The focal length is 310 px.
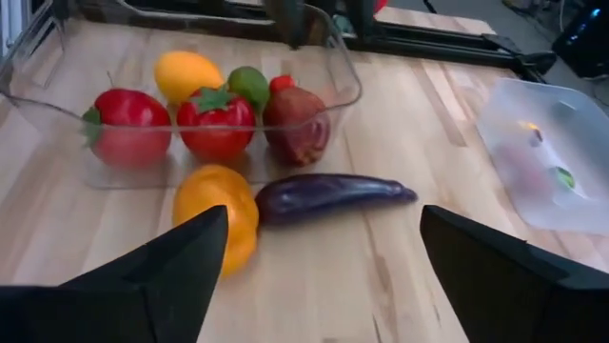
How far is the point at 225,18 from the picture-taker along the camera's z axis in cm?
44.9

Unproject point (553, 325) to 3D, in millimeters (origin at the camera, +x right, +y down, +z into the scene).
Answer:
(50, 31, 61)

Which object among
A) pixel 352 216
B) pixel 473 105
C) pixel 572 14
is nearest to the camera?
pixel 352 216

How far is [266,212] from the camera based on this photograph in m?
0.257

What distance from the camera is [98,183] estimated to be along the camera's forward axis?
0.895 feet

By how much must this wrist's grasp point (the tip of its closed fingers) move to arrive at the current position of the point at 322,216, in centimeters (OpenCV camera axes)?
(0.8, 2.7, 18.4)

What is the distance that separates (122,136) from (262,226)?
13.2cm

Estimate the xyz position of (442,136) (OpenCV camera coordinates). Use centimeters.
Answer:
(18.1, -4.2, 40.1)

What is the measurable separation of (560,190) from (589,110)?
0.603ft

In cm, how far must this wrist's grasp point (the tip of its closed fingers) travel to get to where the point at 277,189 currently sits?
15.8

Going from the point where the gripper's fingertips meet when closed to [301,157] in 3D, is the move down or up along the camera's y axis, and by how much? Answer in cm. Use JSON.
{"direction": "up", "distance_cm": 2.9}

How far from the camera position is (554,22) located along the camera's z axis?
301.2 cm

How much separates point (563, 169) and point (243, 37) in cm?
45.7

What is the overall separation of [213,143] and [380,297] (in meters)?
0.192

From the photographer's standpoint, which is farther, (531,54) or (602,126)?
(531,54)

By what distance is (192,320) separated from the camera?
79 mm

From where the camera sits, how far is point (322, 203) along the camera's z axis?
26.6 cm

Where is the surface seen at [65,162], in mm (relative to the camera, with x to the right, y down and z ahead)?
(-220, -6, 284)

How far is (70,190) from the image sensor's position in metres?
0.268

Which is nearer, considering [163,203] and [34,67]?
[163,203]

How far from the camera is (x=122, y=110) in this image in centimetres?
24.6

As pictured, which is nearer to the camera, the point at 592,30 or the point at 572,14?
the point at 592,30

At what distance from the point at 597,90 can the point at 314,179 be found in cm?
317.6

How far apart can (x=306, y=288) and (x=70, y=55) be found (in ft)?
1.288

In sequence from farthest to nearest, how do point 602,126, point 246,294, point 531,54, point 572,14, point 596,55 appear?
1. point 572,14
2. point 596,55
3. point 531,54
4. point 602,126
5. point 246,294

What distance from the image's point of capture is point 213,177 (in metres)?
0.234

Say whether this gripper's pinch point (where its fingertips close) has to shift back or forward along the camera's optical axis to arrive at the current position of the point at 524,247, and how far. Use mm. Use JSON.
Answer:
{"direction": "back", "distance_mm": 34}
